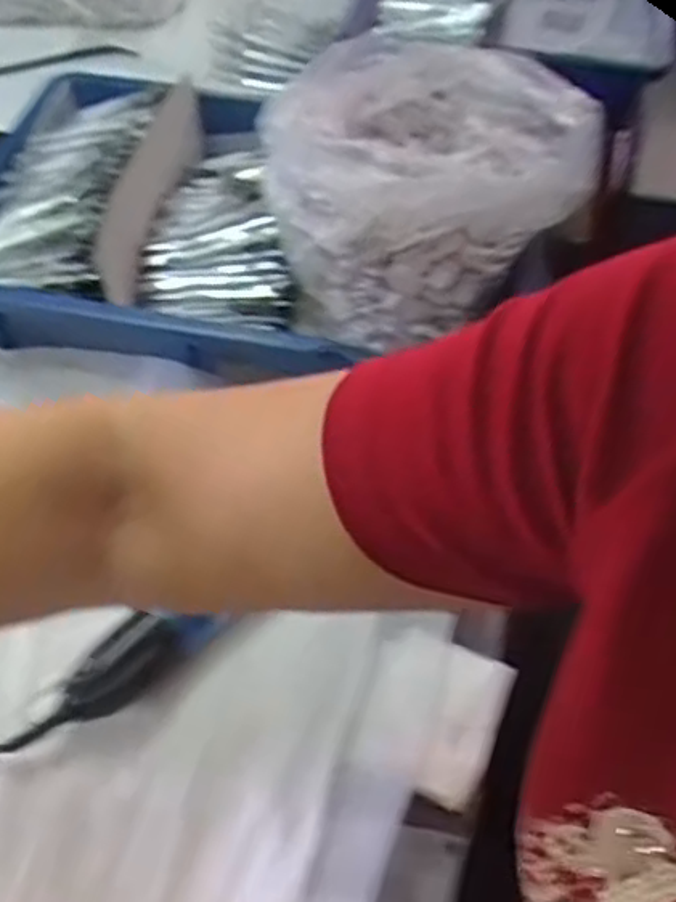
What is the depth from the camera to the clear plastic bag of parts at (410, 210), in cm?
61.0
